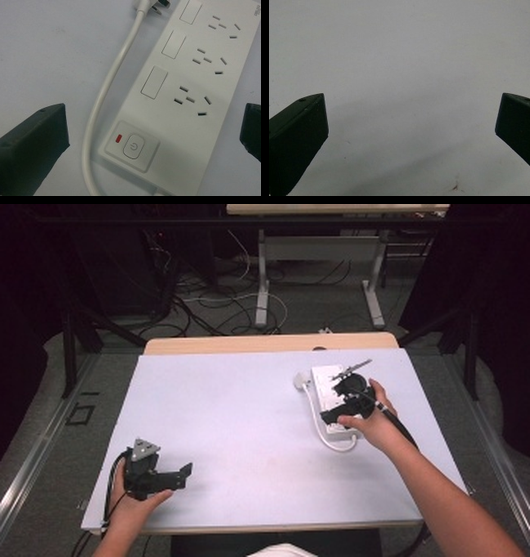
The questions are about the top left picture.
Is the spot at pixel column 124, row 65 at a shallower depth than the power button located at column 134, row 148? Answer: No.
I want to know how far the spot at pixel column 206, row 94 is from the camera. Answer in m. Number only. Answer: 0.155
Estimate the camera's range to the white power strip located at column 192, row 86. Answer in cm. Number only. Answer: 15.7
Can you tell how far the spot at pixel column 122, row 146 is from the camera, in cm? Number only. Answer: 14.1
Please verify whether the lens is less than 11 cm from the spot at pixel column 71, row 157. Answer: No.
